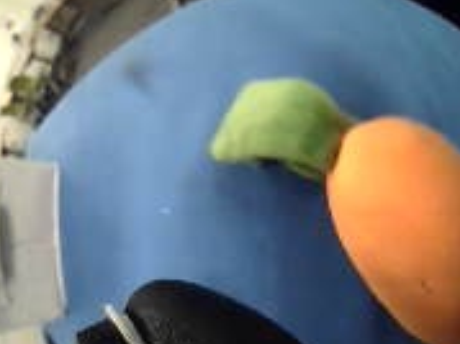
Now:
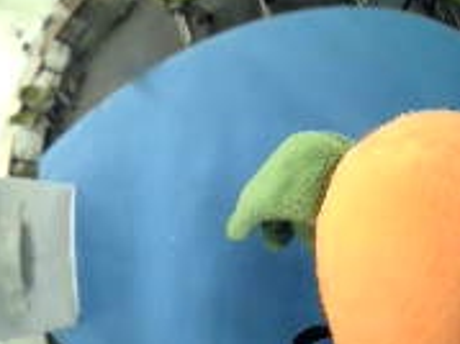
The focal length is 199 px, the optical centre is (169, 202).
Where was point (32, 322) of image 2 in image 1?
[13, 314]
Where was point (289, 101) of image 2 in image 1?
[290, 53]
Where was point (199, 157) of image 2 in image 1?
[190, 118]
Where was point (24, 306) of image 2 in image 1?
[4, 298]
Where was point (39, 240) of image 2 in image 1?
[19, 223]
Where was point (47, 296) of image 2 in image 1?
[30, 284]
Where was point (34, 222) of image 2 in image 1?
[13, 203]
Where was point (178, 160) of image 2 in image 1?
[167, 123]
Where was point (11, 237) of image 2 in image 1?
out of view
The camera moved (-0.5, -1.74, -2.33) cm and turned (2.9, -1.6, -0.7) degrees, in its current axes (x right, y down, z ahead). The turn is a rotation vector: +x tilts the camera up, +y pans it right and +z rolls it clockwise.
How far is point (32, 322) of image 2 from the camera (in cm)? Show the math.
In image 1: (13, 314)
Lens distortion: too large to triangulate
Estimated depth ~ 22.0 cm
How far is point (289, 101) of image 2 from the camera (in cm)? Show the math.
In image 1: (290, 53)
Lens distortion: too large to triangulate
Estimated depth ~ 12.4 cm
